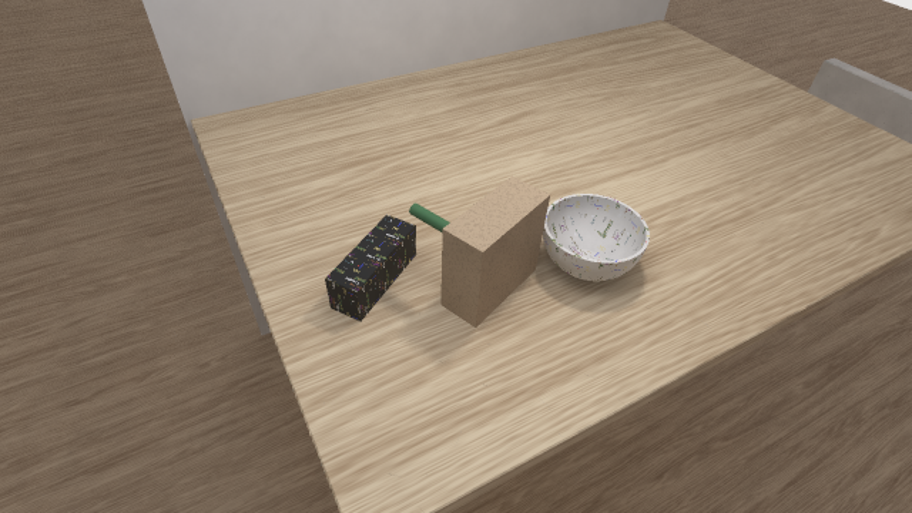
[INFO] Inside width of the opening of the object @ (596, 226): 147 mm
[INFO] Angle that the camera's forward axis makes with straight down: 46 deg
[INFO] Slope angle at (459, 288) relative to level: 90 deg
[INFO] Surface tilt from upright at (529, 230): 0 deg
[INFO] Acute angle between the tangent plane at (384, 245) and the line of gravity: 89 deg
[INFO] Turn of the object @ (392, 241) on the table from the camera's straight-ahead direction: 25 deg
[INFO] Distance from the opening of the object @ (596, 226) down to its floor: 77 mm
